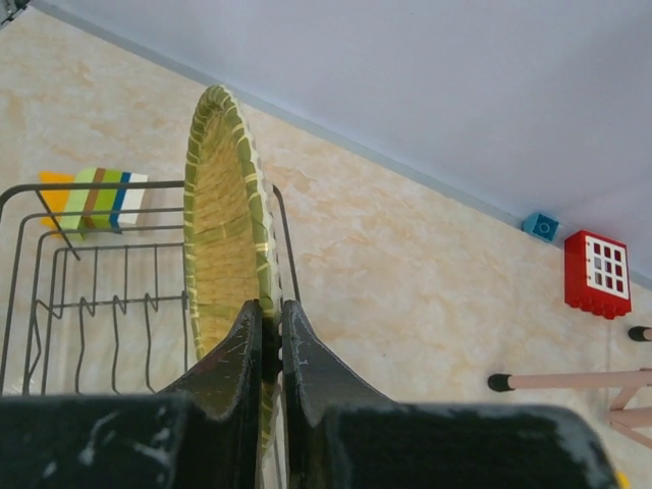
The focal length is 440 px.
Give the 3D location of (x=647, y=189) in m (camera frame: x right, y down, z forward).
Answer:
(0.370, -0.063, 0.540)

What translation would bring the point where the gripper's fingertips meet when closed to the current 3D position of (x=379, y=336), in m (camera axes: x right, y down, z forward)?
(0.076, 0.082, 0.355)

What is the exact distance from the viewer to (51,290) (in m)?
0.428

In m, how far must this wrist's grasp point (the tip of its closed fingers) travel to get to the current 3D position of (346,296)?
0.371

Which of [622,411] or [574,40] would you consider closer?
[574,40]

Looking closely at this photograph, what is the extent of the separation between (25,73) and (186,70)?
20.8 cm

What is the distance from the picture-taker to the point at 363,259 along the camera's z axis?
1.776 ft

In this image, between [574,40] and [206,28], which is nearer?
[574,40]

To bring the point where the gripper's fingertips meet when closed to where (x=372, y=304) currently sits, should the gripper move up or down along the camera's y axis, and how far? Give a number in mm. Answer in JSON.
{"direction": "down", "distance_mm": 48}

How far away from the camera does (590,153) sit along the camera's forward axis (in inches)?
20.59

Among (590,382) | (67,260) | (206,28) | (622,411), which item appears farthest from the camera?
(206,28)

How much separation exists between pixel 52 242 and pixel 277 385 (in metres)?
0.444

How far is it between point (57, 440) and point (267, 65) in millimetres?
602

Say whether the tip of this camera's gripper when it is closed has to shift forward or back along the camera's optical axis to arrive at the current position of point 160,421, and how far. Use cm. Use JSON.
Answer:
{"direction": "back", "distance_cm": 11.6}

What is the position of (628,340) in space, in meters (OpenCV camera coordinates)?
(0.376, 0.121, 0.580)

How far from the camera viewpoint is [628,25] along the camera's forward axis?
0.407 m

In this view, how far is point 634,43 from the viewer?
41.7cm

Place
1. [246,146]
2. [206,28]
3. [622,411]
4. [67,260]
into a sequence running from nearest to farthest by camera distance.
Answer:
[246,146] → [67,260] → [622,411] → [206,28]

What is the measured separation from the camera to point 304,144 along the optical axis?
1.957ft

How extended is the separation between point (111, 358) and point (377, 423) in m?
0.459

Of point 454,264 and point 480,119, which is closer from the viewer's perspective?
point 480,119

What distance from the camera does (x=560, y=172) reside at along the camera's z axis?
56.0cm

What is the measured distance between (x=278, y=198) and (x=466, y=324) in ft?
0.886

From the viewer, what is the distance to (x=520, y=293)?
22.57 inches

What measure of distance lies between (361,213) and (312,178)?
0.254 ft

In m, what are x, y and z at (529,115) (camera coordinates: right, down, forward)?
(0.224, -0.143, 0.509)

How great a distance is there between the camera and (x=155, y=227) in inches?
17.96
